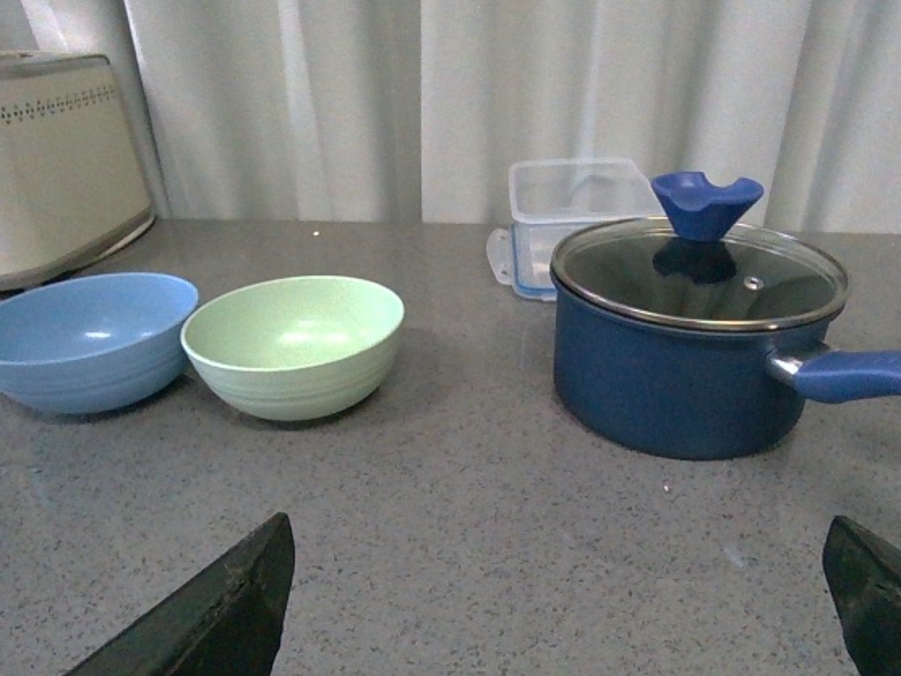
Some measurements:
the green bowl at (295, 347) lateral offset from jaws:
14.6 cm left
fingertips to the green bowl along approach axis:
32.5 cm
